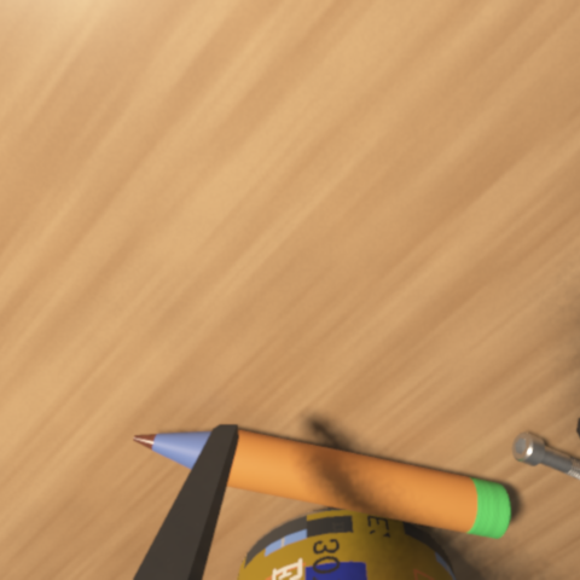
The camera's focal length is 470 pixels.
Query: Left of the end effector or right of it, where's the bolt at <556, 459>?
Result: right
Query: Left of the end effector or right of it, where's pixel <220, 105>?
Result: left
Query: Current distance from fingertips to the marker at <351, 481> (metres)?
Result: around 0.032 metres
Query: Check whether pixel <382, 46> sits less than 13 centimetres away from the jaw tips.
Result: yes
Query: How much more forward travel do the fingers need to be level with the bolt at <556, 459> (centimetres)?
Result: around 2.1 centimetres
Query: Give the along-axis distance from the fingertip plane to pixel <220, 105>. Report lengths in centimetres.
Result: around 2.4 centimetres
